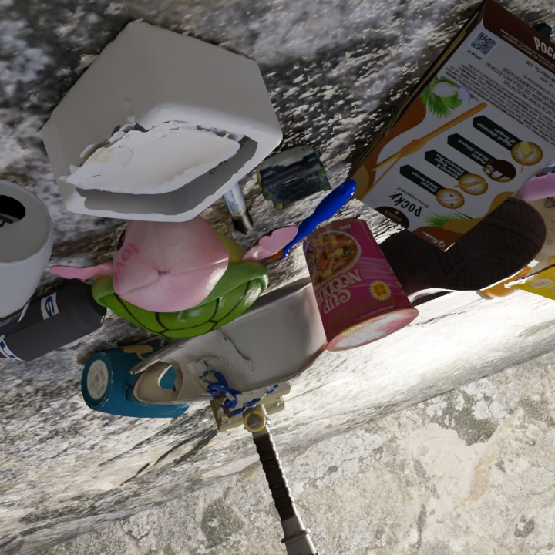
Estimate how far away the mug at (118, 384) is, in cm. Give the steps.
Edge pixels: (86, 403), (188, 403)
Real size ≈ 11.3 cm
Apparent size = 188 - 86 = 102 px
Focal length ≈ 710 px
Depth = focal length * real size / apparent size = 710 * 11.3 / 102 = 78.7 cm
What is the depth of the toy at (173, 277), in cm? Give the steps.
Edge pixels: (50, 271), (267, 271)
Real size ≈ 17.2 cm
Apparent size = 267 - 50 = 217 px
Depth = focal length * real size / apparent size = 710 * 17.2 / 217 = 56.3 cm
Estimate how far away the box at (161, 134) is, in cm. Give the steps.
Edge pixels: (41, 129), (281, 129)
Real size ≈ 13.4 cm
Apparent size = 281 - 41 = 240 px
Depth = focal length * real size / apparent size = 710 * 13.4 / 240 = 39.6 cm
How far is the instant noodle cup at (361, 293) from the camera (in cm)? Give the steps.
Edge pixels: (319, 228), (376, 340)
Real size ≈ 12.4 cm
Apparent size = sqrt((376 - 319)^2 + (340 - 228)^2) = 126 px
Depth = focal length * real size / apparent size = 710 * 12.4 / 126 = 69.9 cm
